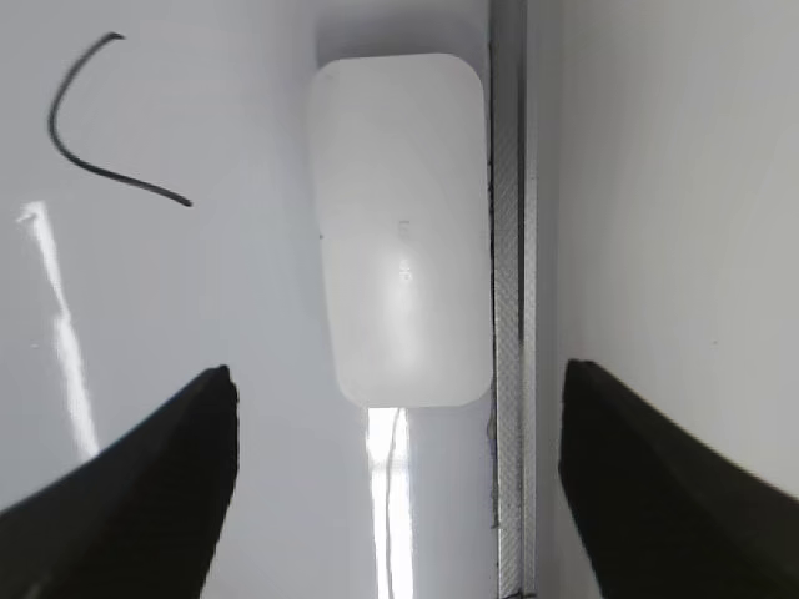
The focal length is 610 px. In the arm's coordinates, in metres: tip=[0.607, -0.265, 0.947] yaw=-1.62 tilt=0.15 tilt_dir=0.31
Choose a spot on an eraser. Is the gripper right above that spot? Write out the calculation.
Eraser: pixel (402, 231)
Spot straight below the gripper: (406, 259)
Offset right in the image ~ -0.002 m
Offset up in the image ~ 0.011 m
Image right, in the arm's axes = (cos(yaw), sin(yaw)) = (cos(-1.62), sin(-1.62)) = (-0.049, -0.999)
Image up, in the arm's axes = (-sin(yaw), cos(yaw)) = (0.999, -0.049)
Move = offset right * image right + offset up * image up = -0.002 * (-0.049, -0.999) + 0.011 * (0.999, -0.049) = (0.011, 0.001) m
New position = tip + move = (0.607, -0.265) + (0.011, 0.001) = (0.618, -0.264) m
Length of the move = sqrt(0.011**2 + 0.001**2) = 0.011 m
Lined up (within 0.02 m)? 0.011 < 0.02, so yes
